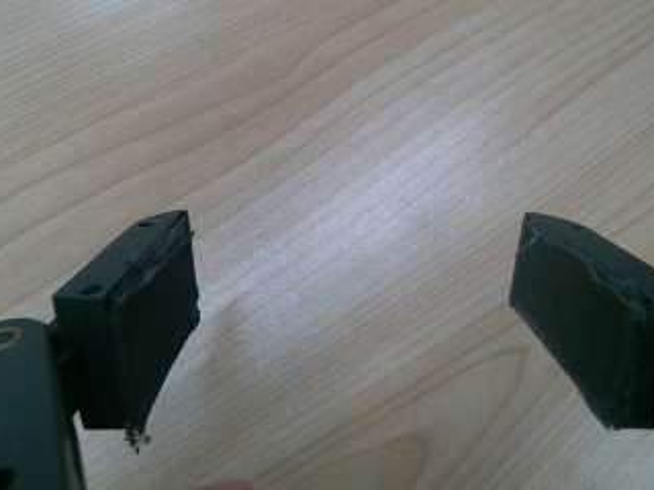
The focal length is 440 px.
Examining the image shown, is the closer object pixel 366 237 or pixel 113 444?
pixel 113 444

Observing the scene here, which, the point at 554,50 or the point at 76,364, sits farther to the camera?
the point at 554,50

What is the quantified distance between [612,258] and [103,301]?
8.7 cm

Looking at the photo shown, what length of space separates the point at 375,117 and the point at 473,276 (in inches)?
2.55

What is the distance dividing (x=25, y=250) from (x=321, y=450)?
105mm

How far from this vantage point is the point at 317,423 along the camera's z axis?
120 mm

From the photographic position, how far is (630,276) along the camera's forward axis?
0.240 ft

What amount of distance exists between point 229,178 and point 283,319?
0.163 ft

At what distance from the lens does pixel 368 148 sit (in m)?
0.152

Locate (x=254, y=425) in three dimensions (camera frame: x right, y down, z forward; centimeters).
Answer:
(-2.0, 4.9, 11.9)

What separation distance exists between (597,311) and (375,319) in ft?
0.211

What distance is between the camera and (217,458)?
0.116 m

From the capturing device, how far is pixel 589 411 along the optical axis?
0.413 ft

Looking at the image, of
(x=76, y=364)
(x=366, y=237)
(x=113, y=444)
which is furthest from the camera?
(x=366, y=237)

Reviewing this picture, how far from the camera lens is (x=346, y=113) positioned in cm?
15.6

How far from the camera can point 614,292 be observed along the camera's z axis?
73mm

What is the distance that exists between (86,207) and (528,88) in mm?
161

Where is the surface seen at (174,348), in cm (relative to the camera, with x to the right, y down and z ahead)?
(-3.3, 2.2, 9.4)

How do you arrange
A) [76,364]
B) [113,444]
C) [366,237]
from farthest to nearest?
1. [366,237]
2. [113,444]
3. [76,364]

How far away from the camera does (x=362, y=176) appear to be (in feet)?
0.486

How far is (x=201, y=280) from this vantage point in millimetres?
132

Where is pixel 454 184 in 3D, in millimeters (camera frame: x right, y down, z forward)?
(43, -20, 149)

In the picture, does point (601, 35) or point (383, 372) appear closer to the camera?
point (383, 372)
